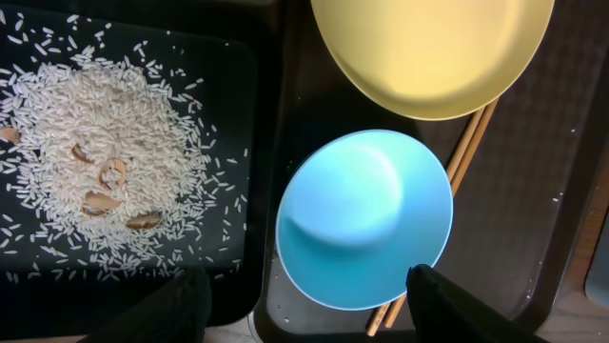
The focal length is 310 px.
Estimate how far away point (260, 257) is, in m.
0.22
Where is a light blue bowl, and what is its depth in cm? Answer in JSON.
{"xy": [364, 215], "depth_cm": 24.3}
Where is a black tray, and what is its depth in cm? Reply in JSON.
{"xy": [534, 166], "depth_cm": 27.4}
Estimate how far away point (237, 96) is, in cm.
20.4
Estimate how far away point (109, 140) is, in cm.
18.7
